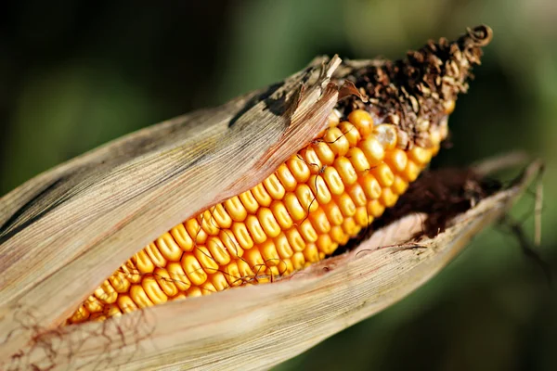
Measure the width of the dark dried cob tip near (419, 86) from the image.

Probably around 0.029 m.

Length of the dark dried cob tip near (419, 86)?

0.054 m, roughly.

